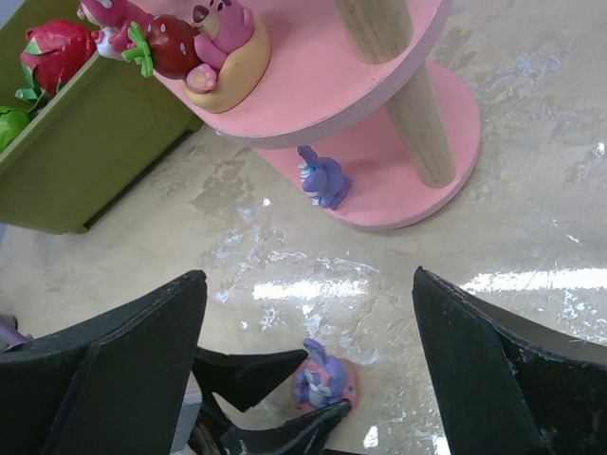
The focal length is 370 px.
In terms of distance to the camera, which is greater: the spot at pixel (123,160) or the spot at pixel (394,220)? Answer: the spot at pixel (123,160)
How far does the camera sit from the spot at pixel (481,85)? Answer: 36.0 cm
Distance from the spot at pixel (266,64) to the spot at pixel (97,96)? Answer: 29.4 cm
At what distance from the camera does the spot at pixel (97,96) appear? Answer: 41.0 cm
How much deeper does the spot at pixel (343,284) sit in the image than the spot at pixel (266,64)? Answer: 15.2 cm
